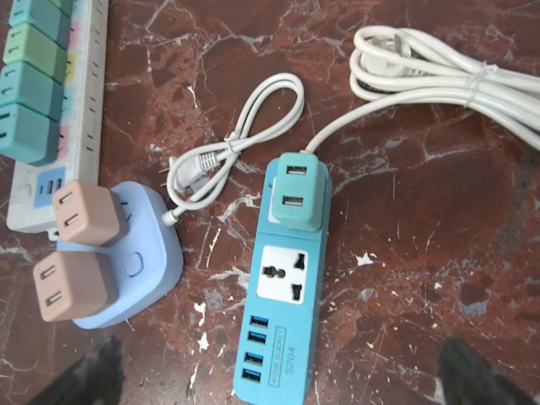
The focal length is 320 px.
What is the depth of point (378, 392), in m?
0.217
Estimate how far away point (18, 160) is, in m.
0.296
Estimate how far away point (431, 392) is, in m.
0.209
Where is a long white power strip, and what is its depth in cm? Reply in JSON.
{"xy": [35, 180], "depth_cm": 31.2}
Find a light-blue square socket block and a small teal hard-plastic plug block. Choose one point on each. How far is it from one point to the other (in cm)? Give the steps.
Light-blue square socket block: pixel (274, 366), depth ≈ 21.0 cm
Small teal hard-plastic plug block: pixel (23, 133), depth ≈ 28.2 cm
Difference across the image ≈ 26.9 cm
Depth difference = 28.2 - 21.0 = 7.2 cm
Total distance = √(difference across the image² + depth difference²) = √(26.9² + 7.2²) = 27.8 cm
